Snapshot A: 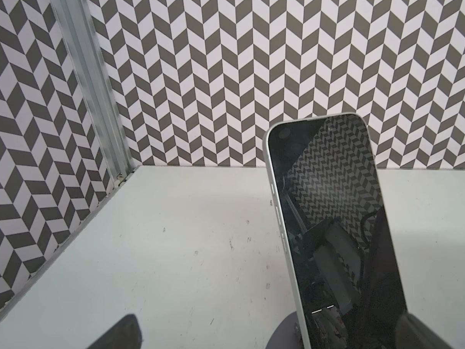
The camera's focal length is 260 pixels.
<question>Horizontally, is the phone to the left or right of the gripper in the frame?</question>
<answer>right</answer>
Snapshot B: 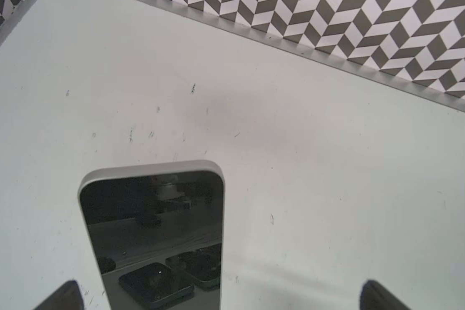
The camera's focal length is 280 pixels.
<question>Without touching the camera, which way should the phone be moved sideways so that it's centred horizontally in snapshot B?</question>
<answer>right</answer>
